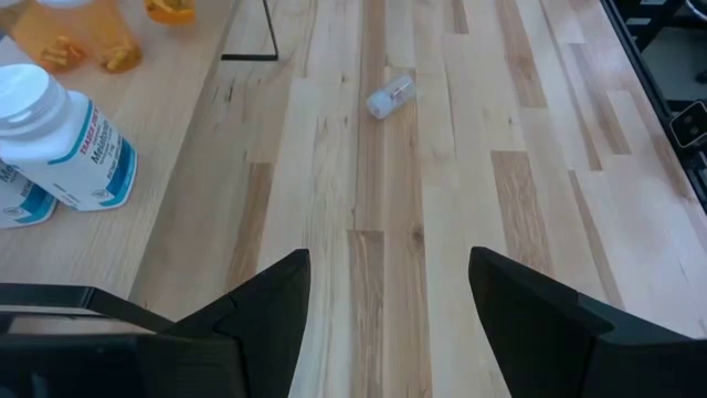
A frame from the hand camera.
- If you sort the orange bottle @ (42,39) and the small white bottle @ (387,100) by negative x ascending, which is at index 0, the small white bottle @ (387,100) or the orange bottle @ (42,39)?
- The small white bottle
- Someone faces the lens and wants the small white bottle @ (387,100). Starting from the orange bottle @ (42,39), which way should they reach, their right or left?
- Left
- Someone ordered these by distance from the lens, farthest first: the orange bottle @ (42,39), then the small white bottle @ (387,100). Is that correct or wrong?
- Wrong
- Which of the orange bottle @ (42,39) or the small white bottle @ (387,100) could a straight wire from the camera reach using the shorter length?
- The orange bottle
